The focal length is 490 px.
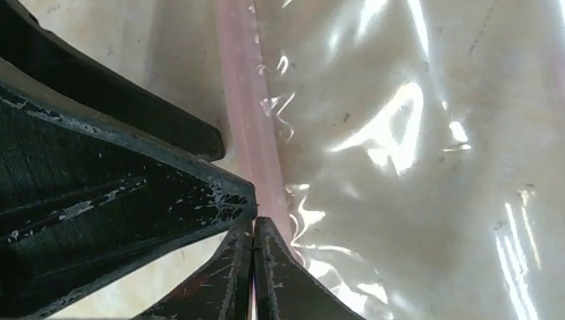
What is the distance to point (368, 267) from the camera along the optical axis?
176 mm

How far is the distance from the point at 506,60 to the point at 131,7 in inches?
6.12

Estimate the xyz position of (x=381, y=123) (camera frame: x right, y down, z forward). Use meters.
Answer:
(0.034, -0.013, 0.169)

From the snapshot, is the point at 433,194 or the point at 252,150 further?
the point at 252,150

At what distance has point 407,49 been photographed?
0.16 metres

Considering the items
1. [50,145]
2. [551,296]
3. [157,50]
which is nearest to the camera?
[50,145]

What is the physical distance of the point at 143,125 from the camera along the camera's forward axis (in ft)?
0.59

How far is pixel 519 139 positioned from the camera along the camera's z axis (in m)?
0.15

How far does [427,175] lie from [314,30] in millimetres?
65

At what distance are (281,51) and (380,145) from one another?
0.169 feet

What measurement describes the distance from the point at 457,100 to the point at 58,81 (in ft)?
0.44

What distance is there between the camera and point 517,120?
5.93 inches

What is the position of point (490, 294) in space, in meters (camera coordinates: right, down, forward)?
(0.066, 0.043, 0.158)

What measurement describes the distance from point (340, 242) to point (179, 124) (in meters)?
0.07

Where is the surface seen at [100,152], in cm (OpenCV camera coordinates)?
(-4.7, -0.2, 12.6)

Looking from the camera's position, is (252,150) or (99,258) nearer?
(99,258)

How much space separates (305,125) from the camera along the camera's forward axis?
0.18 meters

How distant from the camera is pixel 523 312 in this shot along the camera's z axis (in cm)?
15.4

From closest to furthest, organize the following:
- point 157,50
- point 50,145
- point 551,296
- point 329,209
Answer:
1. point 50,145
2. point 551,296
3. point 329,209
4. point 157,50

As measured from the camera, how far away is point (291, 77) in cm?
18.3

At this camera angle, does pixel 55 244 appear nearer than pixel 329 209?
Yes

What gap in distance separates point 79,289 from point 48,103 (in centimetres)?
5.2

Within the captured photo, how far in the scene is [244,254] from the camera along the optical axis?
0.368 feet
